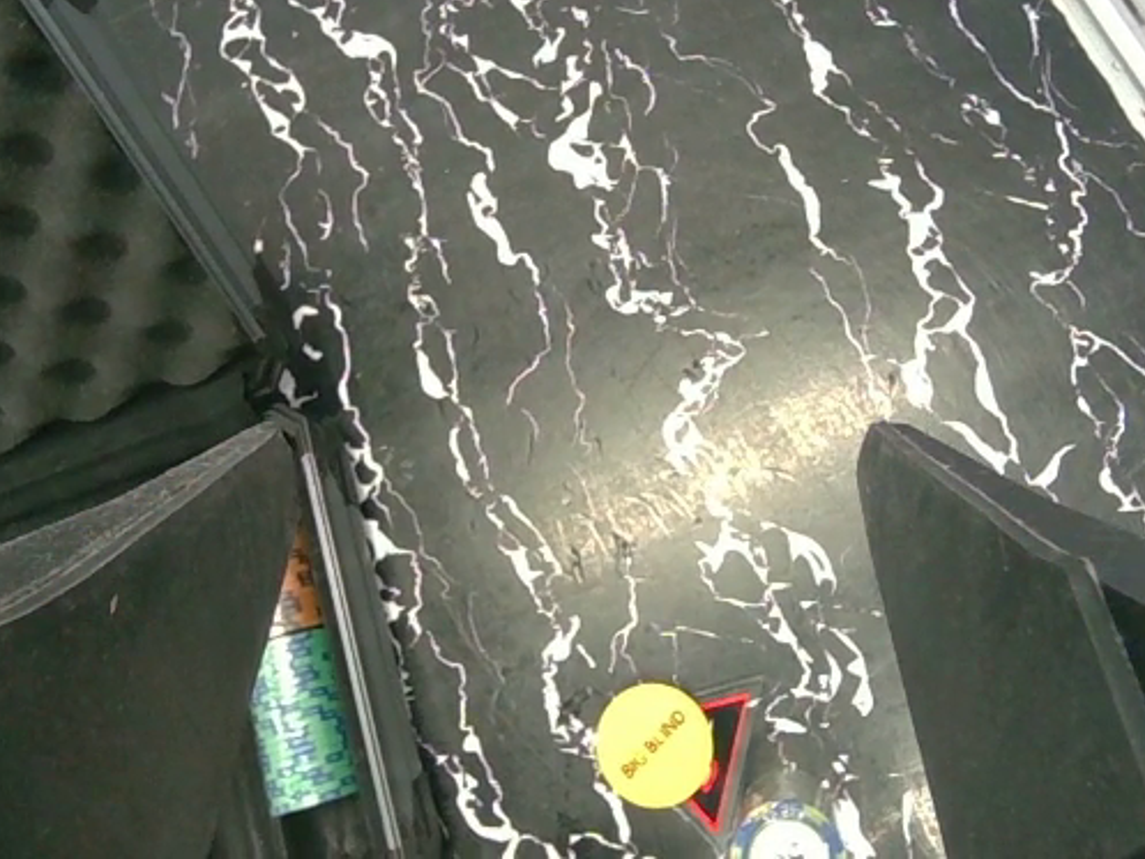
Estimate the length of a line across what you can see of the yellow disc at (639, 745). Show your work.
True span ≈ 4.7 cm
Endpoints: (597, 745), (710, 745)
Span in pixels = 710 − 597 = 113 px
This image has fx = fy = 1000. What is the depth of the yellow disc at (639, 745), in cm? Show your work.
Distance = focal length × true span ÷ span in pixels = 1000 × 4.7 ÷ 113 = 41.6 cm
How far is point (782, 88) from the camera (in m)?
0.487
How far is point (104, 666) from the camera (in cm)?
9.1
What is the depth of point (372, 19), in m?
0.544
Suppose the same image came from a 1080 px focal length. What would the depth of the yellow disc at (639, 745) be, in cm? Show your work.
Distance = focal length × true span ÷ span in pixels = 1080 × 4.7 ÷ 113 = 44.9 cm
